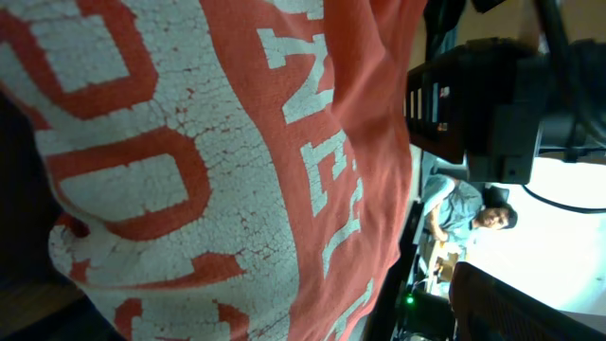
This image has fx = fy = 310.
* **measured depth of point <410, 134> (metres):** 0.22
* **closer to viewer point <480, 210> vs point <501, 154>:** point <501, 154>
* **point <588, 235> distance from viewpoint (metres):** 2.52
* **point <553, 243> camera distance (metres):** 2.58
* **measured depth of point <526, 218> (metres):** 2.64
